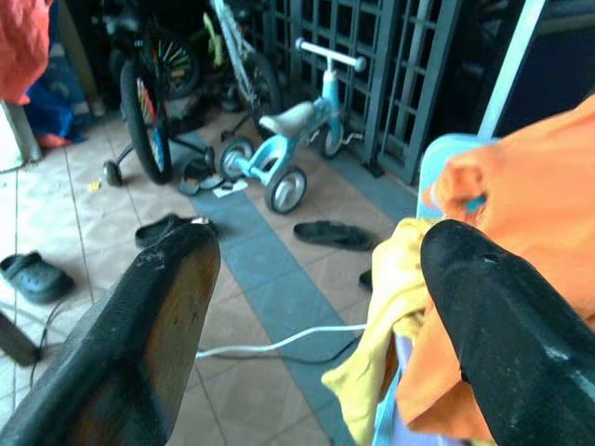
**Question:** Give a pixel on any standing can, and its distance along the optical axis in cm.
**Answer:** I don't see the standing can anywhere in the frame.

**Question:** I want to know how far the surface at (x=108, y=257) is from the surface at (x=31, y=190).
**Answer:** 49.2 centimetres

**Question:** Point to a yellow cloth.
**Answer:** (x=394, y=307)

